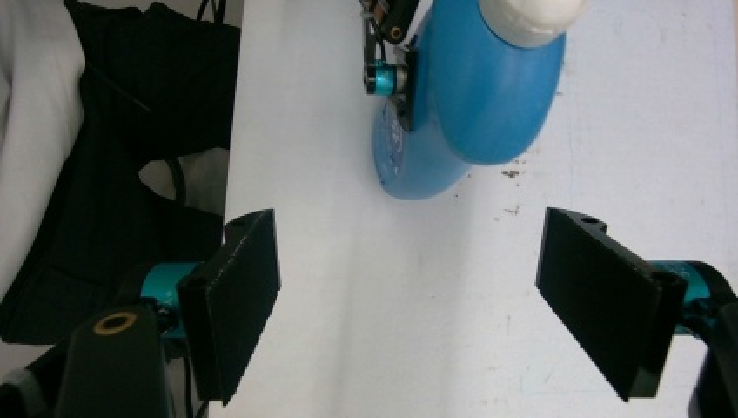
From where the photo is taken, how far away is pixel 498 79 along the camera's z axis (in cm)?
13.4

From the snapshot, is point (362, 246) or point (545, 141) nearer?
point (362, 246)

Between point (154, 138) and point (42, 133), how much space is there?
92 millimetres

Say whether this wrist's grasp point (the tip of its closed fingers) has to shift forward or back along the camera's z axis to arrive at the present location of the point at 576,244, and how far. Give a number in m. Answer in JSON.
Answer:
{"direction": "back", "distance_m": 0.027}

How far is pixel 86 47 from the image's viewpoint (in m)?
0.37

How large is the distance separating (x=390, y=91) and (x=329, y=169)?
0.13 metres

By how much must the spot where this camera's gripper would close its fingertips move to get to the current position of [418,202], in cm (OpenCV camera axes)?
(3.3, -1.1, 20.4)

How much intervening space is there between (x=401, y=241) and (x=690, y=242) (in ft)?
0.96

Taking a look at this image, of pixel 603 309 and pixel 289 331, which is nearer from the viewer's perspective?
pixel 603 309

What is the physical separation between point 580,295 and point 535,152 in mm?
287

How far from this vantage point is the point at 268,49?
1.002ft

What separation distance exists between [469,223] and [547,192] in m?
0.08

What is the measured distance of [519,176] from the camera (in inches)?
13.27

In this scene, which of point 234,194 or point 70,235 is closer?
point 234,194

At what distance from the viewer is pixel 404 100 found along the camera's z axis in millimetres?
183

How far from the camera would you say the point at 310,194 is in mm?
301

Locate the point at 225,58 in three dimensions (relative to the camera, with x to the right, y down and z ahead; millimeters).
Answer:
(-156, -164, 410)

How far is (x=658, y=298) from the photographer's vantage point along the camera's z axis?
0.06 m

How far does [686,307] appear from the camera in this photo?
70 mm

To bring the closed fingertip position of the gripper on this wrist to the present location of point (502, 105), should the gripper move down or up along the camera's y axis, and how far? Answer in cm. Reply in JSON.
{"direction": "up", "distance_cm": 4.4}

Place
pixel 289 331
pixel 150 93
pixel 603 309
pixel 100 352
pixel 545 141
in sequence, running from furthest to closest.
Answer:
1. pixel 150 93
2. pixel 545 141
3. pixel 289 331
4. pixel 603 309
5. pixel 100 352

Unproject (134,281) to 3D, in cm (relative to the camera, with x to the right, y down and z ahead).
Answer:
(-4.5, 1.4, 7.2)

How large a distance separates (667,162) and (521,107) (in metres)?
0.33

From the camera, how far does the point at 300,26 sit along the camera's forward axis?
312 mm

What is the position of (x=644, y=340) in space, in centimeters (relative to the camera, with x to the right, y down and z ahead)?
(5.0, 2.4, 6.7)

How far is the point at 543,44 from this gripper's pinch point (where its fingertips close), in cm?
8.3

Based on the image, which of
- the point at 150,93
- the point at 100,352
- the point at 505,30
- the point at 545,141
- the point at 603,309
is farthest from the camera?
the point at 150,93
